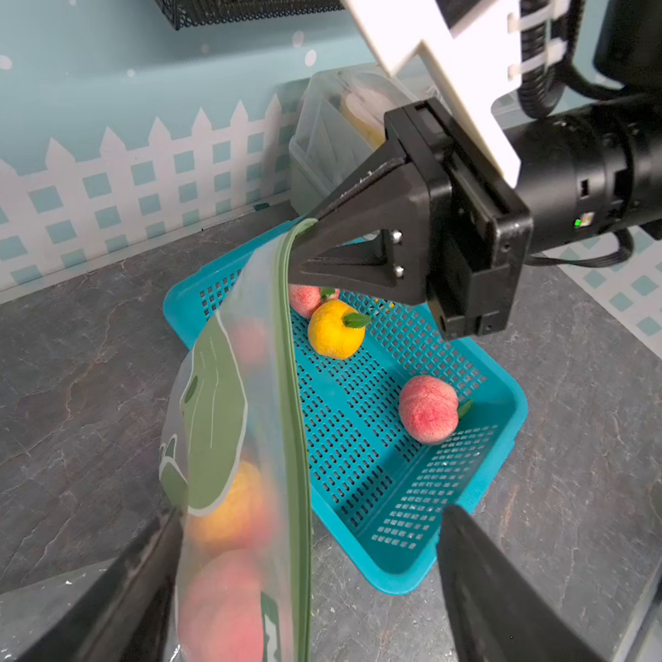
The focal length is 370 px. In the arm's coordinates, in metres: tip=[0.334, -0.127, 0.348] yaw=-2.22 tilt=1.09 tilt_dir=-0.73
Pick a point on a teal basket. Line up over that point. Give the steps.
Teal basket: at (387, 481)
Spot straight below the gripper: (256, 580)
Gap right in the picture ≈ 0.149 m
Gap up in the picture ≈ 0.093 m
Picture right, in the arm's axes = (cos(yaw), sin(yaw)) = (cos(-2.22), sin(-2.22)) = (-0.605, -0.797)
Picture up, in the arm's axes = (-sin(yaw), cos(yaw)) = (0.797, -0.605)
Move = gap right × picture right + gap up × picture up = 0.149 × (-0.605, -0.797) + 0.093 × (0.797, -0.605) = (-0.016, -0.175) m
New position = tip + move = (0.334, -0.127) + (-0.016, -0.175) = (0.318, -0.302) m
Length of the move = √((-0.016)² + (-0.175)²) = 0.176 m
Lined up to begin with (within 0.02 m)? 0.176 ≥ 0.02, so no
